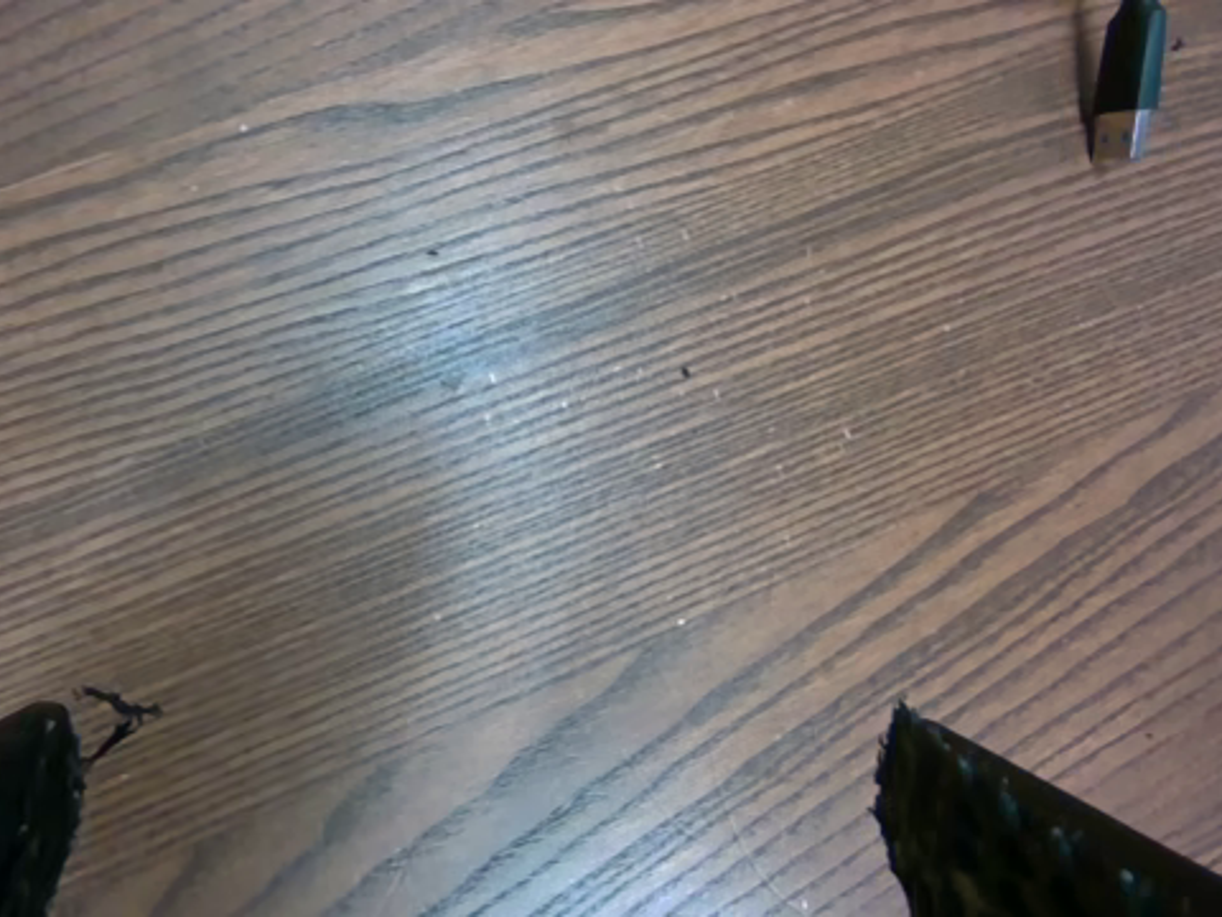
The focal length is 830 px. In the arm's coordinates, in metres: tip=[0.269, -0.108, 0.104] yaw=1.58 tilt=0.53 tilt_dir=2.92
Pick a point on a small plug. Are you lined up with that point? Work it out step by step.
Small plug: pixel (1126, 92)
Where the gripper would land: (426, 619)
Offset right in the image ≈ 0.191 m
Offset up in the image ≈ 0.143 m
Image right, in the arm's axes = (cos(yaw), sin(yaw)) = (cos(1.58), sin(1.58)) = (-0.009, 1.000)
Image up, in the arm's axes = (-sin(yaw), cos(yaw)) = (-1.000, -0.009)
Move = offset right · image right + offset up · image up = 0.191 · (-0.009, 1.000) + 0.143 · (-1.000, -0.009) = (-0.145, 0.190) m
Goal = tip + move = (0.269, -0.108) + (-0.145, 0.190) = (0.124, 0.082) m
Distance to move = √((-0.145)² + 0.190²) = 0.239 m
Lined up (within 0.02 m)? 0.239 ≥ 0.02, so no
